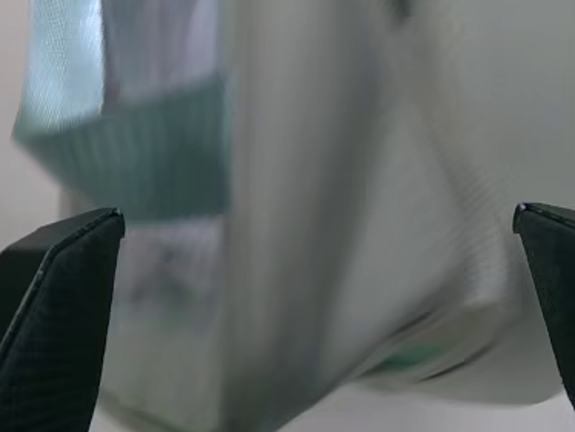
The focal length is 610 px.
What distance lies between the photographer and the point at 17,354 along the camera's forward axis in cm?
6.3

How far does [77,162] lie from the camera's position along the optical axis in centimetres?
11.8

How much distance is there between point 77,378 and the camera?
79 mm

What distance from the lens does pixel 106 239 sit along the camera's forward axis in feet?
0.303

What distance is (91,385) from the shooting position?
85 mm

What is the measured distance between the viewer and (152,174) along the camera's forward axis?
0.388ft

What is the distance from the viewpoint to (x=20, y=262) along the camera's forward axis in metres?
0.074

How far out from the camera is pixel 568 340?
92 mm
